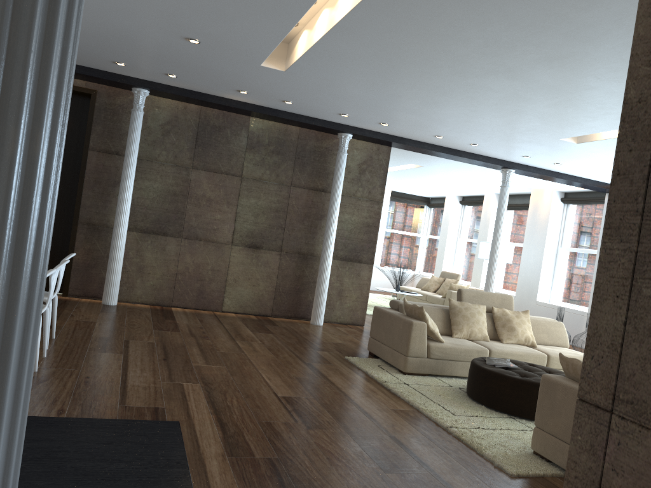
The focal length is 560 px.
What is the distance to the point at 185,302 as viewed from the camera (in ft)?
26.6

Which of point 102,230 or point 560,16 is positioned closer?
point 560,16

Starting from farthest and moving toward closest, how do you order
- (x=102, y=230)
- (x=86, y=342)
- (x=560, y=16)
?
(x=102, y=230), (x=86, y=342), (x=560, y=16)

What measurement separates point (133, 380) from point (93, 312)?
2776 mm

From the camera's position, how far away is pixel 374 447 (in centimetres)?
369

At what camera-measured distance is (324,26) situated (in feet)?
15.7

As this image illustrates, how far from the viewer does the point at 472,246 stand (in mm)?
14763

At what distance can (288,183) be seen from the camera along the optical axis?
8.48m

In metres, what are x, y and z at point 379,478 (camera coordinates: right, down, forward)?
(0.31, 1.33, 3.20)

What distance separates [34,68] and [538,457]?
4192 mm

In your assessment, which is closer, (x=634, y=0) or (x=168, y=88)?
(x=634, y=0)

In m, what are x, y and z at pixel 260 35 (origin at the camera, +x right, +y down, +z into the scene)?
(-0.57, -1.85, 5.01)

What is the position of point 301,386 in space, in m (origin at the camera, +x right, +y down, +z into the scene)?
(-0.21, 1.24, 4.89)

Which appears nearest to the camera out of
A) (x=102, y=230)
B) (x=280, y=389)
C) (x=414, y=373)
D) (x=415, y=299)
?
(x=280, y=389)

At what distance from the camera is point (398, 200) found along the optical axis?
16.8 metres

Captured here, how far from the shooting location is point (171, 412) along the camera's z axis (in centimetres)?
376

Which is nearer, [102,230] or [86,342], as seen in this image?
[86,342]

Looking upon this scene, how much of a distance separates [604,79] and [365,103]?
9.17 ft

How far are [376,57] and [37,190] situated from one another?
500cm

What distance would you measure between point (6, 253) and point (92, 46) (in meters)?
6.55

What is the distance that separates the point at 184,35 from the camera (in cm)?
533

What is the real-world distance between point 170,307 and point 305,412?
4.40 m

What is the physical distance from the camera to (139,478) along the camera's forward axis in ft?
2.55
